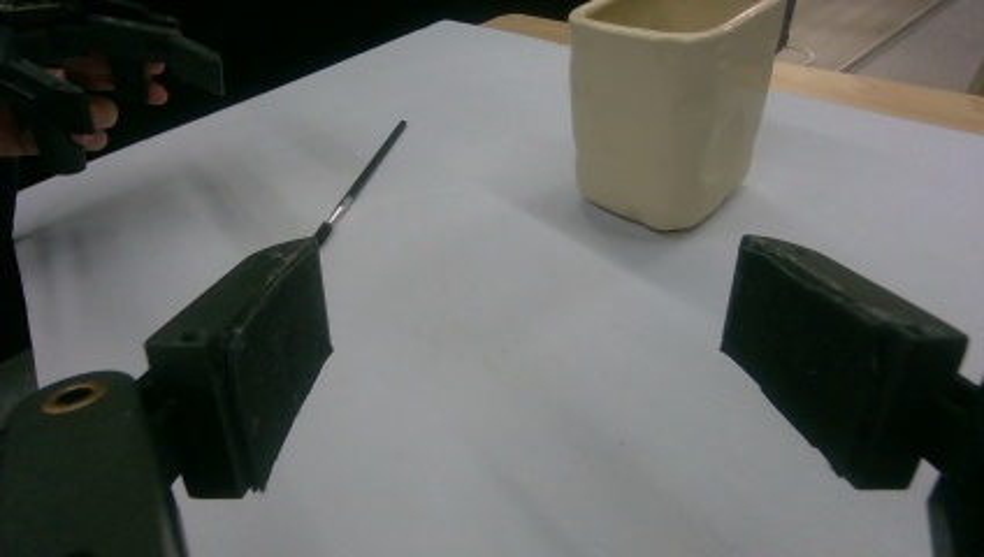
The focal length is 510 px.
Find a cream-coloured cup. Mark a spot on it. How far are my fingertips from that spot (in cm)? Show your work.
Where the fingertips would meet: pixel (531, 307), depth ≈ 11.2 cm
Cream-coloured cup: pixel (671, 56), depth ≈ 21.2 cm
Forward = object depth - fingertip depth = 21.2 - 11.2 = 10.0 cm
Right of the fingertips ≈ 6.8 cm
Down from the fingertips ≈ -10.0 cm
Total distance = √(forward² + right² + down²) = √(10.0² + 6.8² + (-10.0)²) = 15.7 cm
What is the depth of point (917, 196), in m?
0.272
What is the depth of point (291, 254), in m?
0.091
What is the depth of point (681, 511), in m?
0.173
